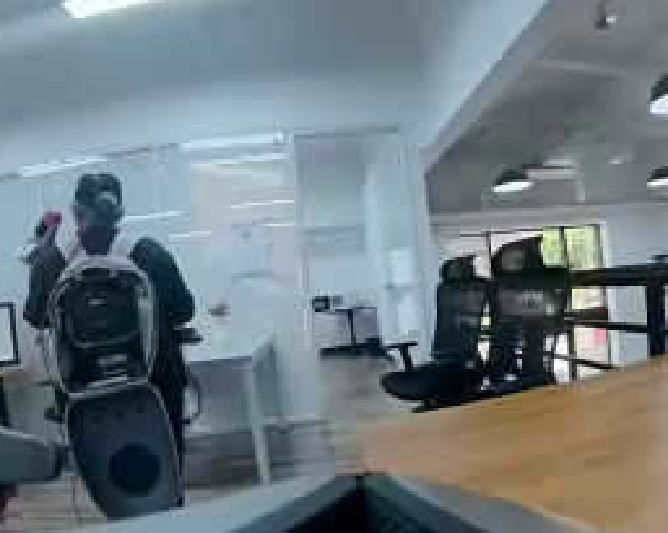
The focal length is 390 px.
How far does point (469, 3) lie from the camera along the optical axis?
7.095ft

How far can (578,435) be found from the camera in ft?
1.85

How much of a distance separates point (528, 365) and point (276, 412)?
2.17 metres

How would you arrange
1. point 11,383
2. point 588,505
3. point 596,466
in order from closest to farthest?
point 588,505, point 596,466, point 11,383

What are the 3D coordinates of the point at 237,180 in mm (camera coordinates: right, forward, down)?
(-807, 3222, -720)

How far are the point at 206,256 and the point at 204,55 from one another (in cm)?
182.6

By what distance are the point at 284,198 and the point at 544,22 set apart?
2274 mm

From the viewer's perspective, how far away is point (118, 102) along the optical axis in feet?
10.37

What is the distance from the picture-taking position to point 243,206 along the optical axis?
3.21 metres

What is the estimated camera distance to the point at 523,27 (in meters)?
1.62

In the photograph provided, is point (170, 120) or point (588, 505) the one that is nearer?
point (588, 505)

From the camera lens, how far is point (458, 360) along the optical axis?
6.916 ft

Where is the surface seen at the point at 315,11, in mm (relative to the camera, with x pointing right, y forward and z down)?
(-182, 3098, -2216)

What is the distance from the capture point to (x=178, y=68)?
3221 millimetres

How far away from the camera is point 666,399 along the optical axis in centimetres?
59.3

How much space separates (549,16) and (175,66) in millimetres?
3021

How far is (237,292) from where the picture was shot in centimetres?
312.9

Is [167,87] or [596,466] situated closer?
[596,466]

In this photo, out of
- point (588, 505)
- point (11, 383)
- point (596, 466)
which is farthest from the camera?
point (11, 383)

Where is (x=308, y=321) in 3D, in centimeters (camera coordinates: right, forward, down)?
(-21.4, 316.2, 44.5)

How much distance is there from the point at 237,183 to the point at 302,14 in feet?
5.22

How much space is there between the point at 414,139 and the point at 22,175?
356.2 centimetres

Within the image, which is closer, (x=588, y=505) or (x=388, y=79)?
(x=588, y=505)
